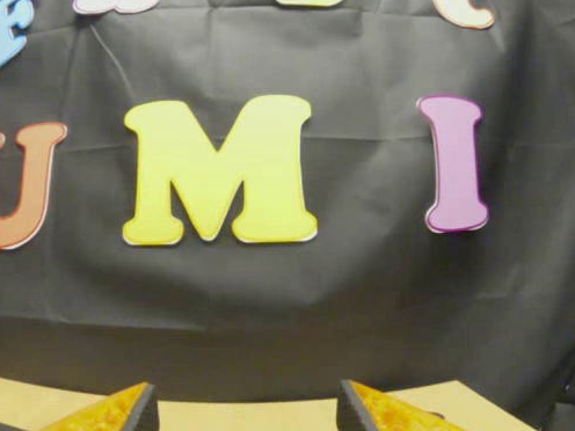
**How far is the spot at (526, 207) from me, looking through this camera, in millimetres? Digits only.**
743

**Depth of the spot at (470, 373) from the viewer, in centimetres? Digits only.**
72.1

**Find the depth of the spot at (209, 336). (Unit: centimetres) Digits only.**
67.0

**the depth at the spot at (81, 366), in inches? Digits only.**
24.1

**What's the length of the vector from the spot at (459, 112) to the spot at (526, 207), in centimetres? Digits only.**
28.8

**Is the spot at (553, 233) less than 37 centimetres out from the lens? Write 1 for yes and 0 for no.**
0

